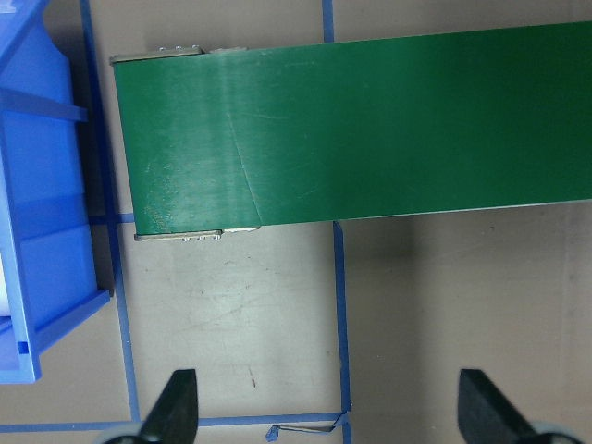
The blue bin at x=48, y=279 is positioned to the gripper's left.
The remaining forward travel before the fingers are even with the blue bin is 212 mm.
